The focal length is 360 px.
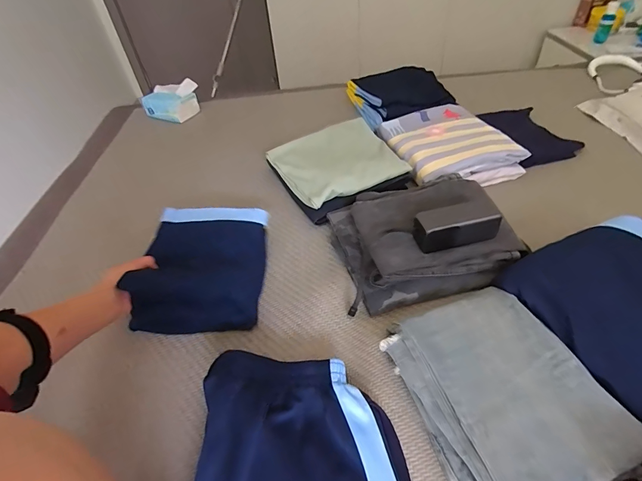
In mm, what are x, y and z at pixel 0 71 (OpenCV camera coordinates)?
(-673, -356, 765)

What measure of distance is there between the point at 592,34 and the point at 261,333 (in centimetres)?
192.3

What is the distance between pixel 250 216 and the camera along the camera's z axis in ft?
2.219

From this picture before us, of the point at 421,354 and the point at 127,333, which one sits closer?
the point at 421,354

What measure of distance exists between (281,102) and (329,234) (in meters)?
0.709

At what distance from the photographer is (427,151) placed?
0.840 m

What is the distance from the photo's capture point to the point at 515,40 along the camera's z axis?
177.8 centimetres

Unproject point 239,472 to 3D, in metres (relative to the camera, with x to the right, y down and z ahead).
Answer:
(-0.088, 0.253, 0.396)

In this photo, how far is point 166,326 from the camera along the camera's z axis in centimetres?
59.2

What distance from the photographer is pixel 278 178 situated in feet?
2.864

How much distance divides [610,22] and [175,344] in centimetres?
191.5

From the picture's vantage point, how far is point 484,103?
3.760ft

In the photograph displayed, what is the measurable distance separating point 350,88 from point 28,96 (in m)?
0.843

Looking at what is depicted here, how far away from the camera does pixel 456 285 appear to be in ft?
1.972

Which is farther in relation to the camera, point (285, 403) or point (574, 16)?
point (574, 16)

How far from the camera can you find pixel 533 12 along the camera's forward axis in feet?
5.541

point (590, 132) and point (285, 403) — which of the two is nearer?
point (285, 403)

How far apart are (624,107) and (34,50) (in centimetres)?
143.2

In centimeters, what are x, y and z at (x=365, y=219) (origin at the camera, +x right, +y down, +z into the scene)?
(8.3, -4.0, 68.4)

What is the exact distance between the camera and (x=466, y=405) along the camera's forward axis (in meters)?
0.447

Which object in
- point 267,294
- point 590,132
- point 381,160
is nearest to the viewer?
point 267,294

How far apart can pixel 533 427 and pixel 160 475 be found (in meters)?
0.461

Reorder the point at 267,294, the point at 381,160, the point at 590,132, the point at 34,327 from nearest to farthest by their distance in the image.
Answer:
1. the point at 34,327
2. the point at 267,294
3. the point at 381,160
4. the point at 590,132
